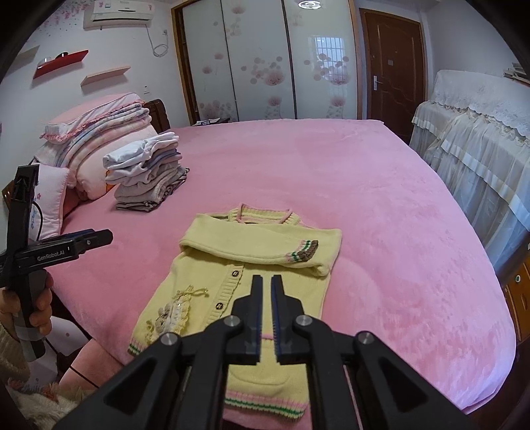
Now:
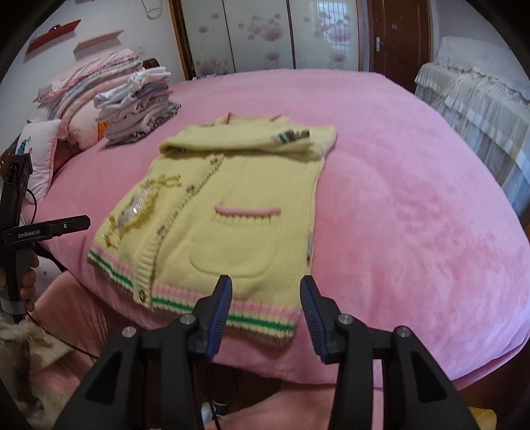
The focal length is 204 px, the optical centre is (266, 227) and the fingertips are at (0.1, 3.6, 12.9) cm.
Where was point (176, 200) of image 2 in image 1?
[208, 316]
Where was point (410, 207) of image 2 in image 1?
[396, 315]
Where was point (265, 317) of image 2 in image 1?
[285, 406]
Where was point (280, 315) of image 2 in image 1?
[296, 406]
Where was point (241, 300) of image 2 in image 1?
[269, 397]
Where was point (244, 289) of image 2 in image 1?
[272, 392]
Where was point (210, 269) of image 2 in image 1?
[247, 379]
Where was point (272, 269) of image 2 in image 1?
[290, 380]
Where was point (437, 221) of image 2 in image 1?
[417, 325]
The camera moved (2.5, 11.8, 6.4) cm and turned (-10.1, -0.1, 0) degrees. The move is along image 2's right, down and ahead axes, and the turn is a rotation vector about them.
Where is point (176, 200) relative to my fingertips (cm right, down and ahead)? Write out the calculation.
Match in image 1: (208, 316)
Lens distortion: too large to triangulate
Depth by eye ≈ 23.7 cm
Right of the camera ≈ -11.3 cm
Down from the camera ≈ -3.5 cm
From the fingertips = (right, down, depth) - fingertips = (-11.3, -3.5, 23.7) - (0.1, 3.6, 12.9) = (-11.4, -7.1, 10.8) cm
Is that point where the fingertips would close? no
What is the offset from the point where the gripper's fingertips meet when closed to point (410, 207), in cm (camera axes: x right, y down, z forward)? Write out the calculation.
Match in image 1: (396, 315)
Lens distortion: too large to triangulate
Depth by eye ≈ 20.4 cm
Right of the camera ≈ 17.8 cm
Down from the camera ≈ -2.5 cm
From the fingertips = (right, down, depth) - fingertips = (17.8, -2.5, 20.4) - (0.1, 3.6, 12.9) = (17.7, -6.1, 7.5) cm
Is that point where the fingertips would close? no
